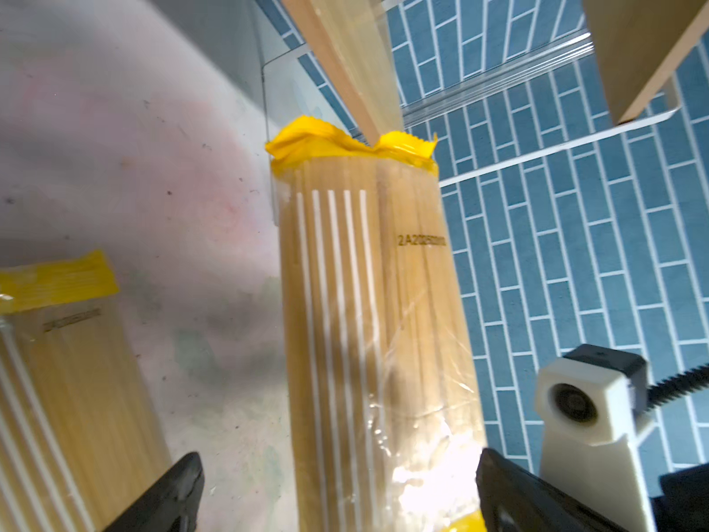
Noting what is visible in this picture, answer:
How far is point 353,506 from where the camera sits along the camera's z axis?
0.091 m

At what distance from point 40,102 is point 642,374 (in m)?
0.342

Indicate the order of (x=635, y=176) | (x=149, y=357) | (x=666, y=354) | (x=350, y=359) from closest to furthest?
(x=350, y=359) < (x=149, y=357) < (x=666, y=354) < (x=635, y=176)

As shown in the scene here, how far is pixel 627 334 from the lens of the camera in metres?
0.554

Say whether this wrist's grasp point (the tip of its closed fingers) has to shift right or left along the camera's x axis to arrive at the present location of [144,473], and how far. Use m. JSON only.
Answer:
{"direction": "left", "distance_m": 0.111}

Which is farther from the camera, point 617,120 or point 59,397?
point 617,120

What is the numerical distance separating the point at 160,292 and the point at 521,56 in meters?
0.766

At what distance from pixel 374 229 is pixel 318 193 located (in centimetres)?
2.5

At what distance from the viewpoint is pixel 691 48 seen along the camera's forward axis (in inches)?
7.47

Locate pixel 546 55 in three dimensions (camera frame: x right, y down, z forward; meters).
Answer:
(0.376, -0.384, 0.647)

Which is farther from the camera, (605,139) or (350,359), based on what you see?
(605,139)

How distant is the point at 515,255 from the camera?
0.637m

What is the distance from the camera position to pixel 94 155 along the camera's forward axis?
0.187 metres

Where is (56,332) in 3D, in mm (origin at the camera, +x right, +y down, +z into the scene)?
(-139, 29, 129)

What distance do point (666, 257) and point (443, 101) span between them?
496 millimetres

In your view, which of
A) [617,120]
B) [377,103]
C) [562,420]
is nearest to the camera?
[562,420]

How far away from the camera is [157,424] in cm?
17.2

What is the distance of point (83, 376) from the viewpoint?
5.37 inches

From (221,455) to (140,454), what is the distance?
0.085 metres

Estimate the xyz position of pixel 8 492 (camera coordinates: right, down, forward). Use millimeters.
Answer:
(-134, 81, 101)

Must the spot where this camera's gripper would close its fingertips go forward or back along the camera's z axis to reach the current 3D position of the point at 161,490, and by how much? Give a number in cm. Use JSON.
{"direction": "back", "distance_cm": 2.0}

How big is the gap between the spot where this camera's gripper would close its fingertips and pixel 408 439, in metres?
0.026

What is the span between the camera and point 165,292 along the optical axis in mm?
211

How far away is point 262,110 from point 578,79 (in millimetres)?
626

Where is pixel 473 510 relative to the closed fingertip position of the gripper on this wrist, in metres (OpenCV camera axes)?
(0.048, 0.022, 0.012)

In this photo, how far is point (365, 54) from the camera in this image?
0.692 ft

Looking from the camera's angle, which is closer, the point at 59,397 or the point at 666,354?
the point at 59,397
